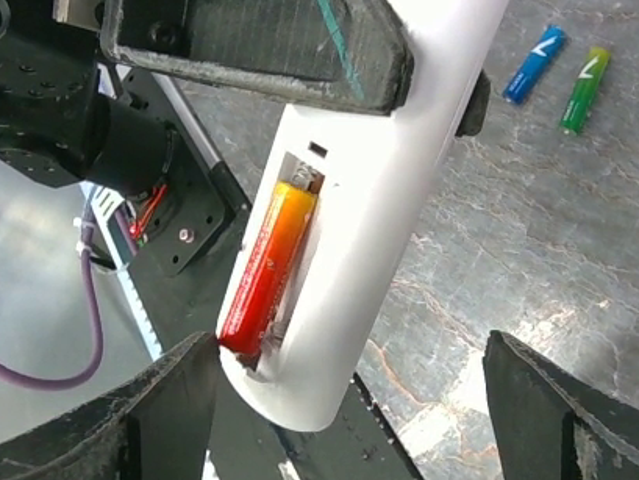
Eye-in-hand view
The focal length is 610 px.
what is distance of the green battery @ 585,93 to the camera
29.4 centimetres
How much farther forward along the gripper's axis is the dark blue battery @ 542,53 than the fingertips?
20.1 centimetres
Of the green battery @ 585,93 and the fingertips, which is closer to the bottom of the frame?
the fingertips
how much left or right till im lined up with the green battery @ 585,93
right by 11.4 centimetres
